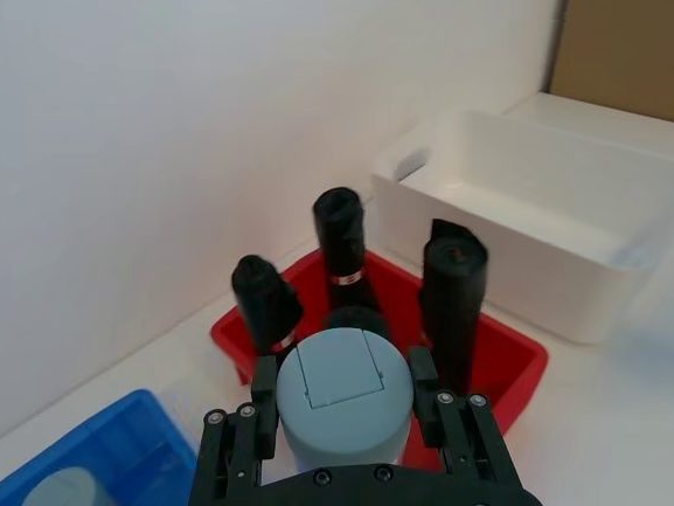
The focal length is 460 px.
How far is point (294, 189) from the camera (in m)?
0.57
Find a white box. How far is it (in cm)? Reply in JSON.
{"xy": [575, 214], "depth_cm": 56.8}
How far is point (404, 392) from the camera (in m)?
0.17
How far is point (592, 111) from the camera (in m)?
0.81
